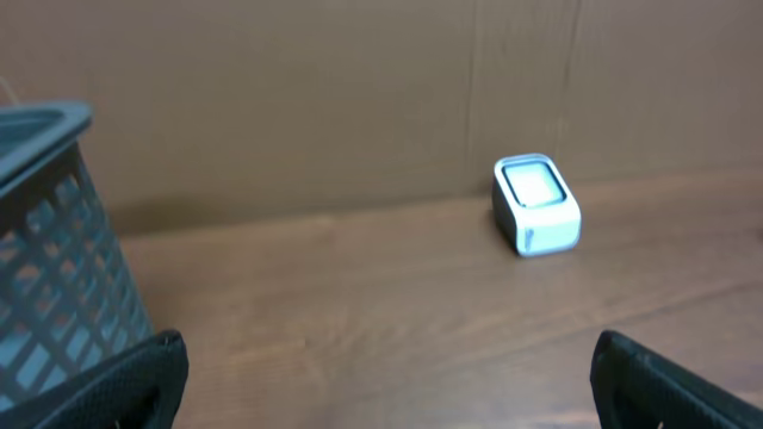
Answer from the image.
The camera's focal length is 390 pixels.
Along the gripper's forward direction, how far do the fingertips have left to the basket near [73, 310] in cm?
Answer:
About 15.4cm, forward only.
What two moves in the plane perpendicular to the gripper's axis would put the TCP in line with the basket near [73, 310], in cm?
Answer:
Move the gripper 23.0cm to the left and 11.7cm down.
